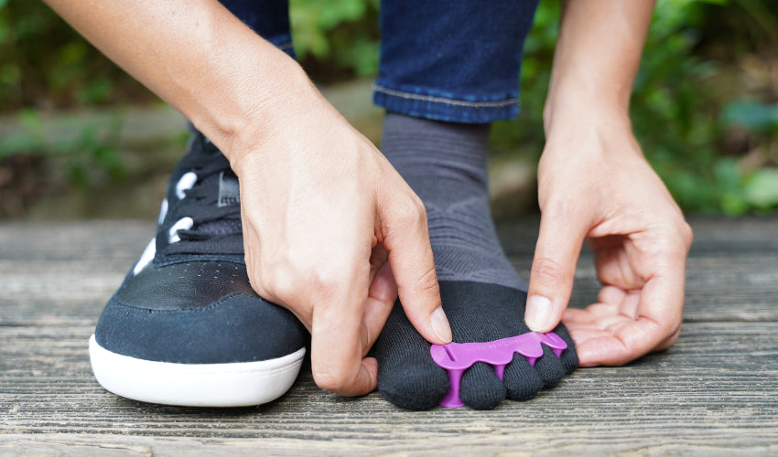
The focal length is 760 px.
1. Roughly how far is the rolled jean cuff located at (444, 105) from the purple toe spacer located at (490, 356) in the actual scene?
16.4 centimeters
2. Roughly how far is the black sneaker located at (197, 305) from the gray toe sock located at (458, 272) in the actual scene?
14.6 centimeters
3. I need the width of the black sneaker located at (197, 305).
8.6 centimeters
4. Given the rolled jean cuff located at (444, 105) and the purple toe spacer located at (490, 356), return the one farther from the camera.
the rolled jean cuff
